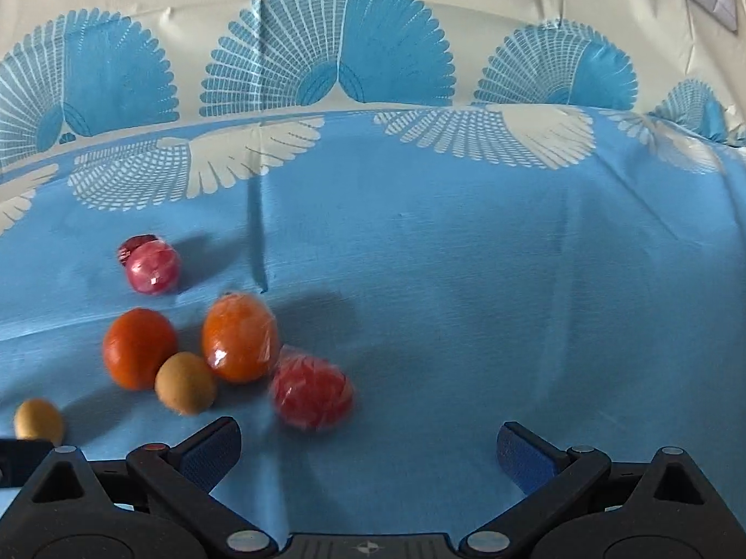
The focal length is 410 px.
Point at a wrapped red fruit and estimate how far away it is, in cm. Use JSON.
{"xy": [312, 393], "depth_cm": 14.5}
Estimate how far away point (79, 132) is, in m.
0.309
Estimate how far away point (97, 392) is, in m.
0.159
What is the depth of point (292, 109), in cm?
36.5
